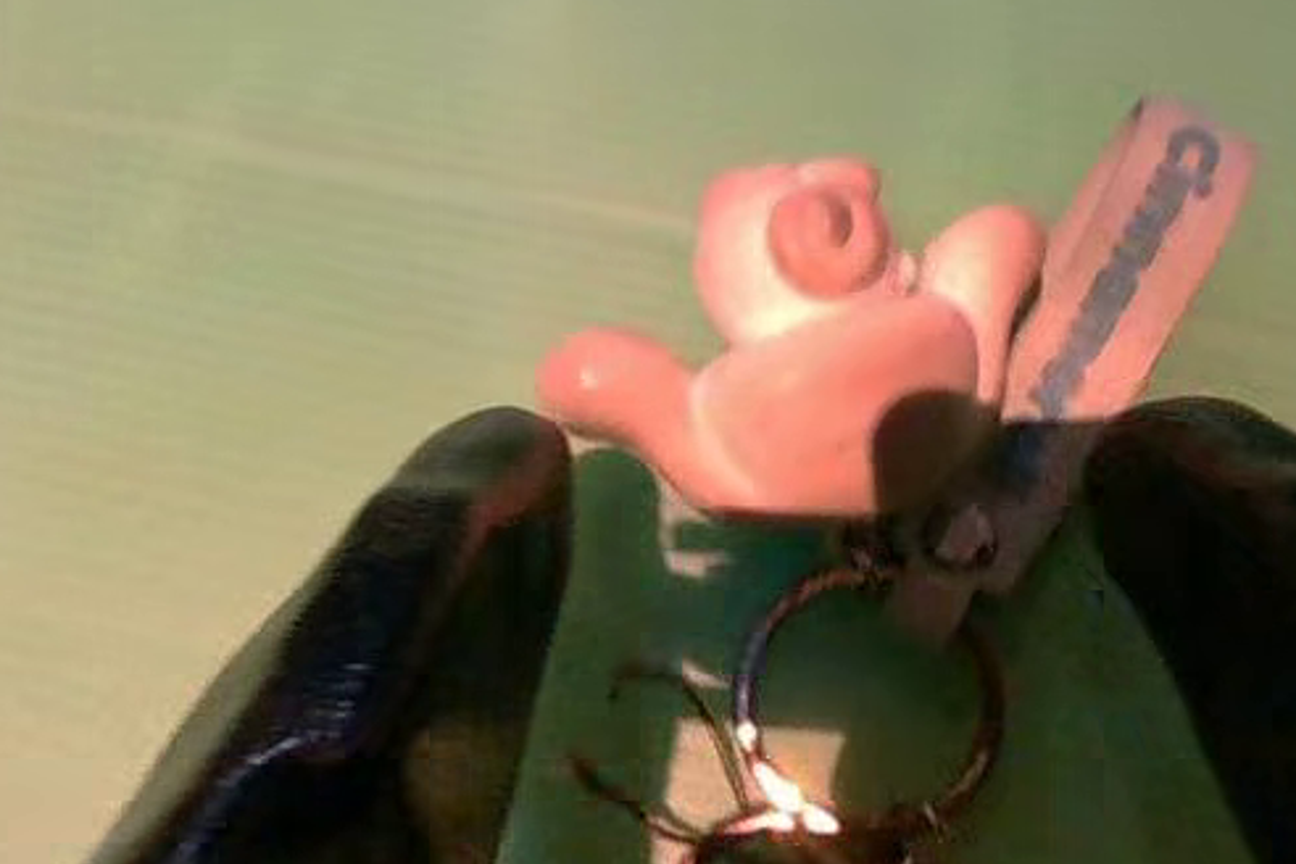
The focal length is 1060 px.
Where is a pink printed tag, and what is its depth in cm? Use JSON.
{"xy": [1126, 254], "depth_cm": 10.7}
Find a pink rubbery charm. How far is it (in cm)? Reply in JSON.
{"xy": [796, 351], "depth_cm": 9.4}
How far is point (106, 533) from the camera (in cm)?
11.3
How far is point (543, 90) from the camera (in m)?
0.14
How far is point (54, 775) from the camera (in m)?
0.10
